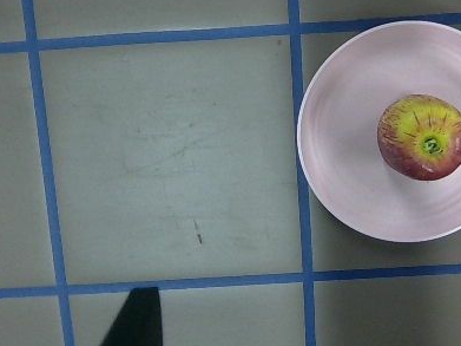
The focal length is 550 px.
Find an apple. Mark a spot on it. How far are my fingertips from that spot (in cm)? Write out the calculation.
Where the fingertips would meet: at (323, 297), depth ≈ 16.0 cm
Apple: at (423, 137), depth ≈ 43.7 cm
Ahead = object depth - fingertip depth = 43.7 - 16.0 = 27.7 cm
Right of the fingertips ≈ 10.1 cm
Down from the fingertips ≈ -2.7 cm
Distance = √(ahead² + right² + down²) = √(27.7² + 10.1² + (-2.7)²) = 29.6 cm
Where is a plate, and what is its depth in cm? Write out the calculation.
Location: (348, 170)
Opposite edges: (409, 21), (409, 242)
Span in pixels = 242 - 21 = 221 px
Actual span ≈ 20.1 cm
Depth = focal length · actual span / span in pixels = 550 · 20.1 / 221 = 50.0 cm
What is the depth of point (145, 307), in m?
0.134
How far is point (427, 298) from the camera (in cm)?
53.4
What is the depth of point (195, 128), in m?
0.511
